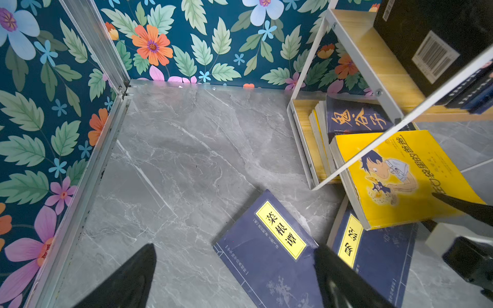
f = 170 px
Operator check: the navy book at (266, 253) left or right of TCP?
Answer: right
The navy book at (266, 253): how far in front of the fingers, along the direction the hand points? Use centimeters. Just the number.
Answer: 11.8
